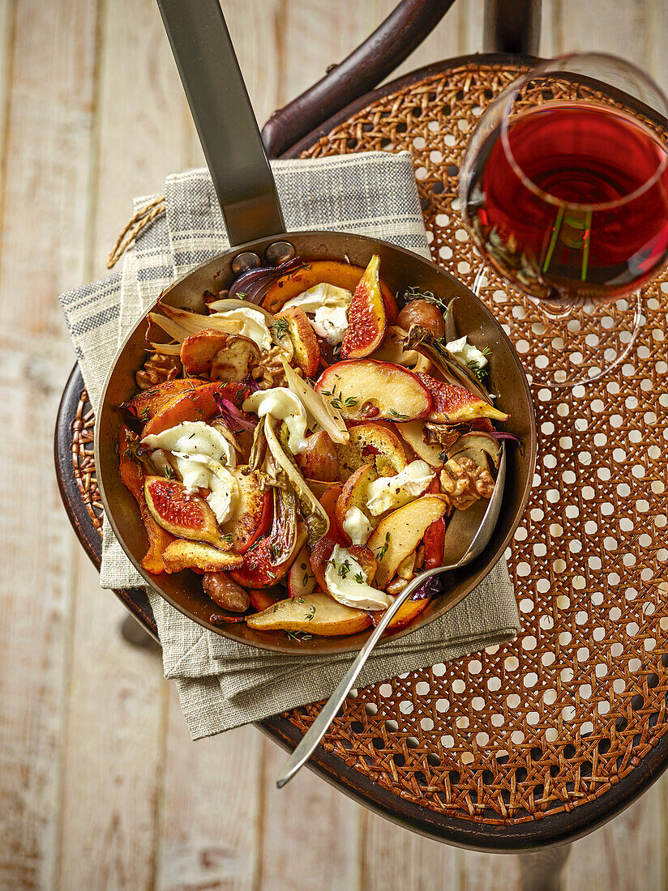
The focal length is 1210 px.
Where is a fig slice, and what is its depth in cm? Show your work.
Pixel: (366, 315)
Endpoints: (357, 358), (376, 254)
Size in the image = √((376 − 357)² + (358 − 254)²) = 106 px
Physical size ≈ 5.5 cm
Depth = focal length × physical size / size in the image = 1210 × 5.5 / 106 = 62.8 cm
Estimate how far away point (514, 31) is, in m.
0.742
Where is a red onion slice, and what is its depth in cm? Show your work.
Pixel: (260, 281)
Endpoints: (229, 297), (301, 259)
Size in the image = √((301 − 229)² + (297 − 259)²) = 81 px
Physical size ≈ 4.4 cm
Depth = focal length × physical size / size in the image = 1210 × 4.4 / 81 = 65.7 cm
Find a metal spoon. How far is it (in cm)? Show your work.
Pixel: (381, 627)
Endpoints: (276, 785), (504, 445)
Size in the image = √((504 − 276)² + (785 − 445)²) = 409 px
Physical size ≈ 19.6 cm
Depth = focal length × physical size / size in the image = 1210 × 19.6 / 409 = 58.0 cm
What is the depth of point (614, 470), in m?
0.685
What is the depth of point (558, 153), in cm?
60.3
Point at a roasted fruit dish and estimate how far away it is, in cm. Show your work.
Pixel: (309, 445)
Endpoints: (159, 573), (443, 300)
Size in the image = √((443 − 159)² + (573 − 300)²) = 394 px
Physical size ≈ 20.1 cm
Depth = focal length × physical size / size in the image = 1210 × 20.1 / 394 = 61.7 cm
